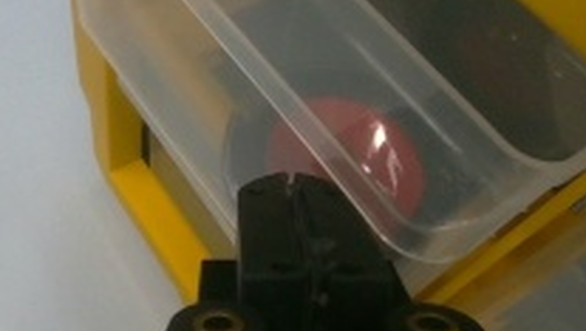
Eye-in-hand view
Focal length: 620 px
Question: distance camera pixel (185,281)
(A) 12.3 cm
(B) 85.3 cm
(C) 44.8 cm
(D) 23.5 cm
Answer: (D) 23.5 cm

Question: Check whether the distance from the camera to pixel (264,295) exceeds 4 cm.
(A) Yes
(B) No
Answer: (A) Yes

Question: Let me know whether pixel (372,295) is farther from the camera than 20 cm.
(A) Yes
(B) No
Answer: (B) No

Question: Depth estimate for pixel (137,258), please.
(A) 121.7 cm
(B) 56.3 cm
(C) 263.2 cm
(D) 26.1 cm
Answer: (D) 26.1 cm

